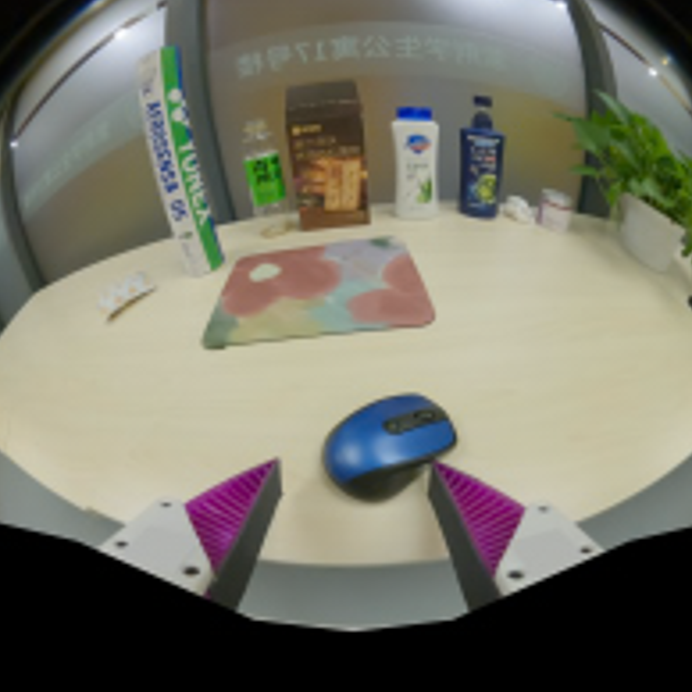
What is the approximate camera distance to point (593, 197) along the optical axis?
0.571m

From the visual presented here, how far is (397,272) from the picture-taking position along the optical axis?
37.7 cm

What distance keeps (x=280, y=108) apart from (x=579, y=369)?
708 mm

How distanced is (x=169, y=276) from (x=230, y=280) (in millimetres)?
152

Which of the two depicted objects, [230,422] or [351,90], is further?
[351,90]

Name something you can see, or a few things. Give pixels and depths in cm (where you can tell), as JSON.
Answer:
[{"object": "tall white-green box", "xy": [173, 158], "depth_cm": 31.1}, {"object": "brown box", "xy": [326, 169], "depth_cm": 43.2}, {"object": "dark blue bottle", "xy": [483, 158], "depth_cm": 41.9}, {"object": "mouse mat", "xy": [322, 294], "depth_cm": 35.9}, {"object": "white carton", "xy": [415, 158], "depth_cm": 42.7}, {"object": "green plant", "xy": [650, 173]}]

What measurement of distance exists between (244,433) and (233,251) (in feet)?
1.184

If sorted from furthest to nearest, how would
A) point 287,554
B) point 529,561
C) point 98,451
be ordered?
point 98,451
point 287,554
point 529,561

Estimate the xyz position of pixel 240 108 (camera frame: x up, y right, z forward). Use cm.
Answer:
(52.3, -23.6, 50.6)

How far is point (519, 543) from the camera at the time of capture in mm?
72

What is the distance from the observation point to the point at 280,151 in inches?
23.19

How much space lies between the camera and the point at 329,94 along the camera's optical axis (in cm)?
34.7

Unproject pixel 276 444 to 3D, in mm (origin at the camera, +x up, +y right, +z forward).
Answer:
(-75, -54, 228)

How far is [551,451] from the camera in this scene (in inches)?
7.52

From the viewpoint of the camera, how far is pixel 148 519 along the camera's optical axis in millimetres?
81

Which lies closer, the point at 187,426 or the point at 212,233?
the point at 187,426

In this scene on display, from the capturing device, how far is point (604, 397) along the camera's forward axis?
213 mm

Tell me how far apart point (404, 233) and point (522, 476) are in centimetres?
39.5
